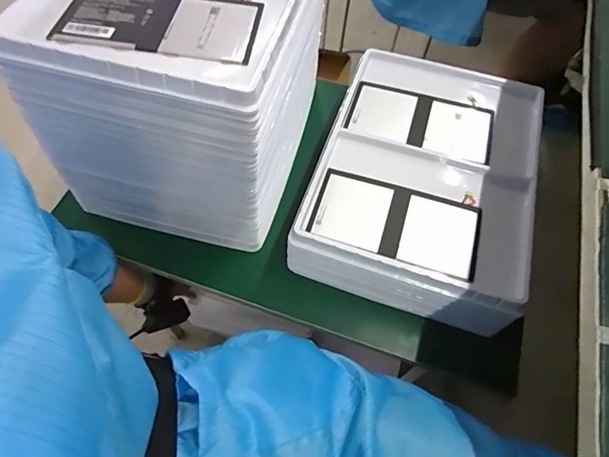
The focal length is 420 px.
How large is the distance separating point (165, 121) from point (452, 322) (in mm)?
367

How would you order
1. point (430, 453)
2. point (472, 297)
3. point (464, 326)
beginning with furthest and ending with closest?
point (464, 326) > point (472, 297) > point (430, 453)

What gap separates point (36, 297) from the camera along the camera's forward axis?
0.588 feet

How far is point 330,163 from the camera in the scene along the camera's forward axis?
50.0 centimetres

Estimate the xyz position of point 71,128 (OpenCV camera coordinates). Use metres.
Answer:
(-0.229, -0.098, 0.396)

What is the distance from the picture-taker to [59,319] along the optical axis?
18.2 cm

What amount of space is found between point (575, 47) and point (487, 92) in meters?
0.655

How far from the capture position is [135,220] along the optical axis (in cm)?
51.4

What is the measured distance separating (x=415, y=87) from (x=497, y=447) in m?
0.433

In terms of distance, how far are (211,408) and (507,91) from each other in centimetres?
54.2

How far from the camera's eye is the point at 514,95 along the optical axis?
0.579 metres

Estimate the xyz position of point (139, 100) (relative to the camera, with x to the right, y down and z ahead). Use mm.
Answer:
(-141, -108, 347)

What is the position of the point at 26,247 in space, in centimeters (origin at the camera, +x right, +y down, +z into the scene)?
(-13.0, 0.9, 18.6)

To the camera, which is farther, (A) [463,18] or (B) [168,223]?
(A) [463,18]

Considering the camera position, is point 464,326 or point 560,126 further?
point 560,126

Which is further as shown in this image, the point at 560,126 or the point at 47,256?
the point at 560,126

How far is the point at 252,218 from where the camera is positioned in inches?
17.85

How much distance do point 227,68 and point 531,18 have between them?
3.166ft

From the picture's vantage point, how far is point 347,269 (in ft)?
1.499

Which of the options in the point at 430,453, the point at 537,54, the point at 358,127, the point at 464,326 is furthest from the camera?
the point at 537,54

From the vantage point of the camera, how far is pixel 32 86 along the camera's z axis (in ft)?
1.188

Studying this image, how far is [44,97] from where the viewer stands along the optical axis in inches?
14.51

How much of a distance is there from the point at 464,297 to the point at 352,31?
4.685 ft
